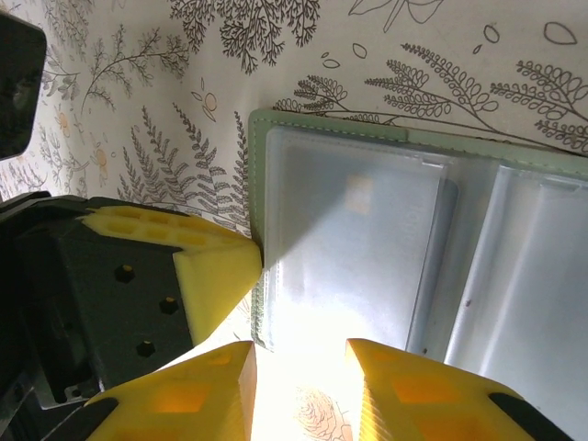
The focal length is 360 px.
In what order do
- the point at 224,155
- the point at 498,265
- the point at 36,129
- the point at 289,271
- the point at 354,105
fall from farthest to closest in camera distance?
the point at 36,129 > the point at 224,155 > the point at 289,271 > the point at 354,105 > the point at 498,265

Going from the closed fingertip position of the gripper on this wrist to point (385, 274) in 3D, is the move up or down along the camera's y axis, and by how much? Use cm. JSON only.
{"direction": "up", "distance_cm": 2.0}

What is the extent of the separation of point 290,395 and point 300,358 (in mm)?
34

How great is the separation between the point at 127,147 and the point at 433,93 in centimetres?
17.8

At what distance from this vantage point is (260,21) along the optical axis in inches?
4.84

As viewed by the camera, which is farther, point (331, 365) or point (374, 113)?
point (331, 365)

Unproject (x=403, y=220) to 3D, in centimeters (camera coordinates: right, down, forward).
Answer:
(2.9, 0.0, 9.8)

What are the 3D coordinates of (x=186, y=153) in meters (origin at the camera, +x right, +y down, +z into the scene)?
(-0.053, -0.032, 0.172)

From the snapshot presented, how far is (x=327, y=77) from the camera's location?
0.112 metres

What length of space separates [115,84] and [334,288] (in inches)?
6.64

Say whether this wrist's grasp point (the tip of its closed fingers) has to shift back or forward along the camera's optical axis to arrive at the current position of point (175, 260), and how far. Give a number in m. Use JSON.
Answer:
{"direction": "forward", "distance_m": 0.020}

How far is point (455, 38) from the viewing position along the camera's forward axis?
8.7 centimetres

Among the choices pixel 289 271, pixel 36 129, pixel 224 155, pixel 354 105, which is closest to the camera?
pixel 354 105

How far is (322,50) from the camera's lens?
0.364 feet

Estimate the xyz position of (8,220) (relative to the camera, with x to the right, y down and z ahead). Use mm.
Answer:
(-89, 0, 109)

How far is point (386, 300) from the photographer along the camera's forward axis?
0.357ft

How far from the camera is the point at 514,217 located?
8.1 centimetres

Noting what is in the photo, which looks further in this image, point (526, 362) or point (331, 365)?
point (331, 365)

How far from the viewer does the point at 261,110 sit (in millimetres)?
129

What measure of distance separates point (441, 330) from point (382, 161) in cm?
5.0

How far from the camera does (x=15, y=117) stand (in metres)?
0.117

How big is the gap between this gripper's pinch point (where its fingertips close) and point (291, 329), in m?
0.052

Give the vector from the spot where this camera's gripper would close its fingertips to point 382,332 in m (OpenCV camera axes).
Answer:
(0.026, 0.000, 0.020)

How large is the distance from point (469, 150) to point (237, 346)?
2.95 inches

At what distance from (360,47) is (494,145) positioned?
4.6 centimetres

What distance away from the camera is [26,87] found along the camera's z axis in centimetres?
11.8

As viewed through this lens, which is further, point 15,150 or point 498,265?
point 15,150
